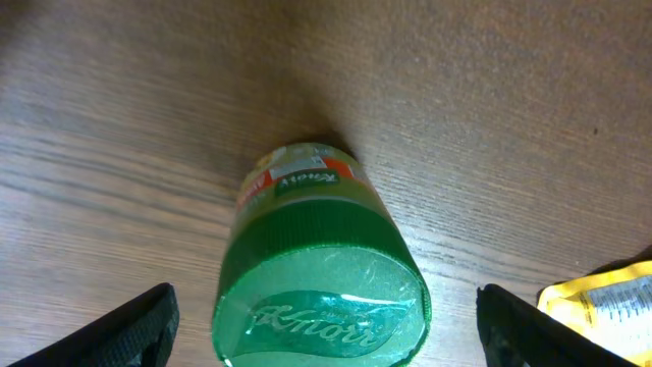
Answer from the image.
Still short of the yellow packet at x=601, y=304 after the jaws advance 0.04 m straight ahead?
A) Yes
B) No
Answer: A
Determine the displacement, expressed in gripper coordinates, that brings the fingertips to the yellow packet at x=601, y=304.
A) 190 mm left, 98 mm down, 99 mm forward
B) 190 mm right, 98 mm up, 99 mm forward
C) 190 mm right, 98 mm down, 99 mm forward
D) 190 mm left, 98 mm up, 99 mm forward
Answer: C
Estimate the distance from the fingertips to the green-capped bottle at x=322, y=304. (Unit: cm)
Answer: 0.3 cm
